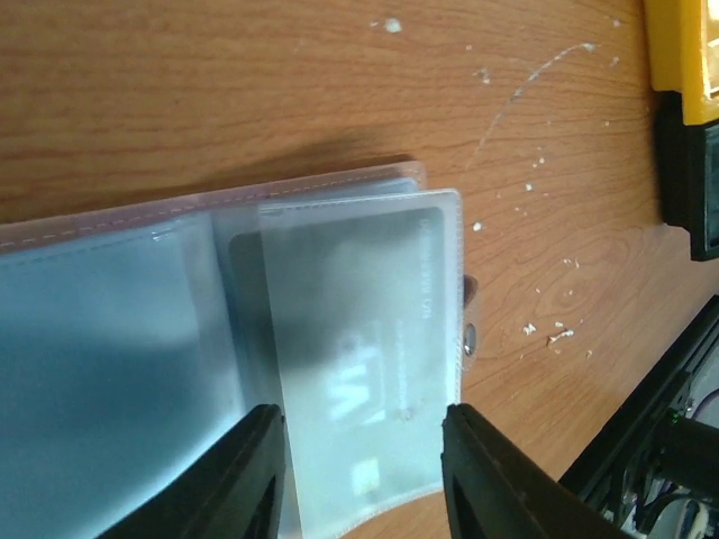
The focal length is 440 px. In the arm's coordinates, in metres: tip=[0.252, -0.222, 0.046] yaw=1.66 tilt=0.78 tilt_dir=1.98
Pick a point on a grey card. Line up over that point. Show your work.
Grey card: at (360, 303)
Spot straight below the gripper: (305, 397)
Gap right in the picture ~ 0.014 m
Gap up in the picture ~ 0.023 m
Picture right, in the arm's axes = (cos(yaw), sin(yaw)) = (cos(1.66), sin(1.66)) = (-0.089, 0.996)
Picture up, in the arm's axes = (-sin(yaw), cos(yaw)) = (-0.996, -0.089)
Move = gap right * picture right + gap up * picture up = 0.014 * (-0.089, 0.996) + 0.023 * (-0.996, -0.089) = (-0.024, 0.012) m
New position = tip + move = (0.252, -0.222) + (-0.024, 0.012) = (0.228, -0.210) m
Distance to move = sqrt((-0.024)**2 + 0.012**2) = 0.027 m
Lined up already (within 0.02 m)? 0.027 >= 0.02, so no
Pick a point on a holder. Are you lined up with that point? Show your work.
Holder: at (124, 303)
Spot straight below the gripper: (305, 397)
Gap right in the picture ~ -0.037 m
Gap up in the picture ~ 0.029 m
Picture right, in the arm's axes = (cos(yaw), sin(yaw)) = (cos(1.66), sin(1.66)) = (-0.089, 0.996)
Picture up, in the arm's axes = (-sin(yaw), cos(yaw)) = (-0.996, -0.089)
Move = gap right * picture right + gap up * picture up = -0.037 * (-0.089, 0.996) + 0.029 * (-0.996, -0.089) = (-0.026, -0.039) m
New position = tip + move = (0.252, -0.222) + (-0.026, -0.039) = (0.226, -0.261) m
Distance to move = sqrt((-0.026)**2 + (-0.039)**2) = 0.047 m
Lined up (within 0.02 m)? 0.047 >= 0.02, so no
